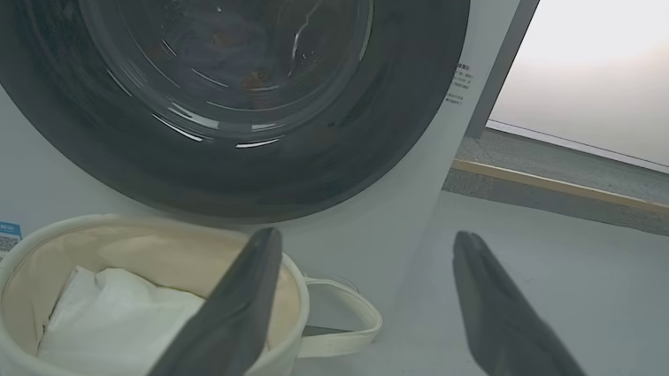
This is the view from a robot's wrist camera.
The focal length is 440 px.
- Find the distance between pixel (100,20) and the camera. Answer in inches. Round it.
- It's roughly 19 in from the lens.
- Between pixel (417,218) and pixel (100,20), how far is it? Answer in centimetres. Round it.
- Roughly 44 cm in a straight line.
